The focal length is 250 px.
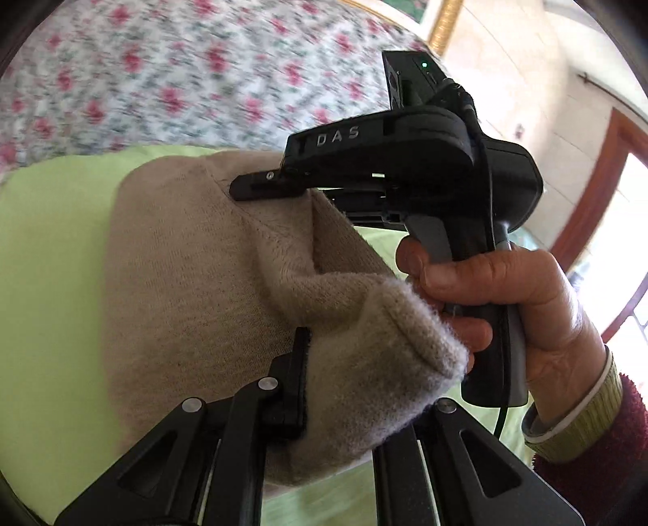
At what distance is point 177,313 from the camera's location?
0.13 metres

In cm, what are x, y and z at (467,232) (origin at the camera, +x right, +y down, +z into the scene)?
(6.1, -1.7, 9.0)

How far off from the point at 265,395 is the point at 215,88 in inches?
18.10

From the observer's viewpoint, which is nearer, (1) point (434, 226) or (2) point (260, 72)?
(1) point (434, 226)

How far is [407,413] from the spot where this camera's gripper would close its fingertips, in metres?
0.08

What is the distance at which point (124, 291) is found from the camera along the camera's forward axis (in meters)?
0.13

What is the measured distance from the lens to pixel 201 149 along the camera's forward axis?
0.35 m

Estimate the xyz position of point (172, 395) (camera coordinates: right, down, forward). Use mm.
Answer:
(-80, 67, 107)

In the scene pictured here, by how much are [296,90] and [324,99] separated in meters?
0.07

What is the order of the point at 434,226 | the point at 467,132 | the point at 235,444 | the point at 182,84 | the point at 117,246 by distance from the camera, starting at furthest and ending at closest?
the point at 182,84 → the point at 117,246 → the point at 434,226 → the point at 467,132 → the point at 235,444

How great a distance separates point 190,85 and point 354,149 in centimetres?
40.8

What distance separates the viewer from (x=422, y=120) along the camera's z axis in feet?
0.22

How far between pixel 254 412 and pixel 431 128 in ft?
0.34

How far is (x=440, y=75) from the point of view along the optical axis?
7.4cm

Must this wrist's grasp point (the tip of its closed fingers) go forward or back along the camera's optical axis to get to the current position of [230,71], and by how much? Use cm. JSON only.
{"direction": "forward", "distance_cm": 17.0}

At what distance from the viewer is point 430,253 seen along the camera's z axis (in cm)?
10.0

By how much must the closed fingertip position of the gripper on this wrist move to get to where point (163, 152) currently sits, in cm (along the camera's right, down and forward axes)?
(-25.8, -23.3, 18.7)

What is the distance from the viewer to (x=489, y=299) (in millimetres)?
82

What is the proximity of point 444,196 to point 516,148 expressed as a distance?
0.133 feet

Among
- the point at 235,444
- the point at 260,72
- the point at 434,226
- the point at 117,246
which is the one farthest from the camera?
the point at 260,72

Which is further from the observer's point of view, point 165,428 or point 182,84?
point 182,84

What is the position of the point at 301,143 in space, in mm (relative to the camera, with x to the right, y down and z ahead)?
(-9, -62, 107)

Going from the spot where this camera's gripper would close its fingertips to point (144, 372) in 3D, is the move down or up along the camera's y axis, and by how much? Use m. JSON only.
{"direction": "down", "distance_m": 0.022}

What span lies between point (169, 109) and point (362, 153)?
423 mm

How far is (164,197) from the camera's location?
175 mm

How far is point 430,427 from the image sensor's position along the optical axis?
60 mm

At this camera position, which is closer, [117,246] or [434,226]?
[434,226]
